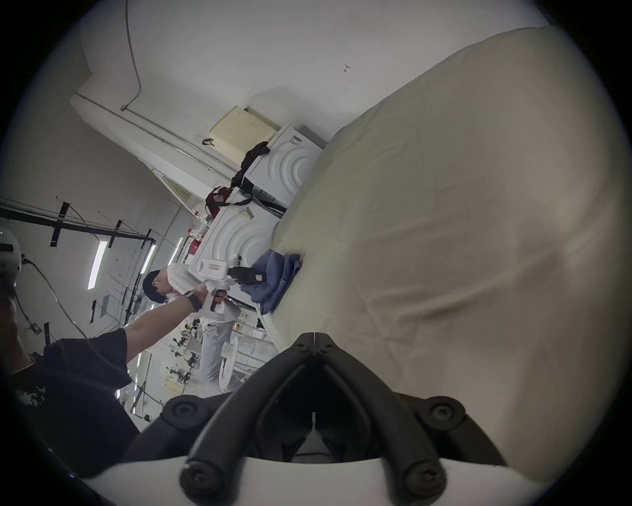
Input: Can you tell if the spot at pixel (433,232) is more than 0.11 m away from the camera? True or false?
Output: True
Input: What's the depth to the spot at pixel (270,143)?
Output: Around 109.7 cm
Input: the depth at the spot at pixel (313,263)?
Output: Around 39.8 cm
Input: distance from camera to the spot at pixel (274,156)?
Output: Around 111.0 cm
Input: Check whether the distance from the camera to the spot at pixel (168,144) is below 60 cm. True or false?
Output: False
